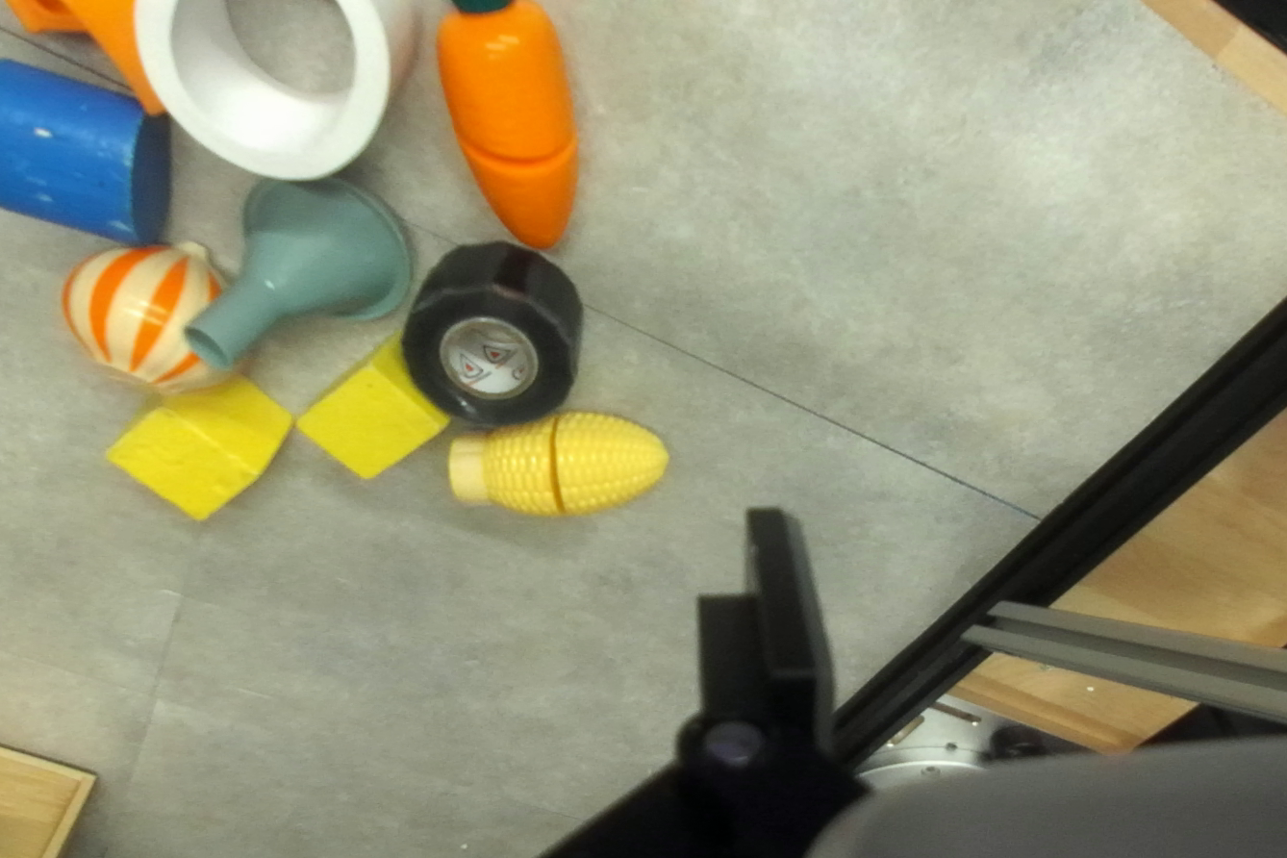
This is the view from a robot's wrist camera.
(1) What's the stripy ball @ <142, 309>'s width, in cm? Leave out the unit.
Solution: 3.7
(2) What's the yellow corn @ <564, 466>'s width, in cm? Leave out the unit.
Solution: 3.7
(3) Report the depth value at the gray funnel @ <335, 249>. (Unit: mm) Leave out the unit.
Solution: 322
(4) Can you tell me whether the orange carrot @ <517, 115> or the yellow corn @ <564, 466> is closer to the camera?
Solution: orange carrot
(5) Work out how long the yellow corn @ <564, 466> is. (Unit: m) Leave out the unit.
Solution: 0.079
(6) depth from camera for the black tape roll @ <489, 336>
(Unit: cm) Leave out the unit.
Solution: 32.9
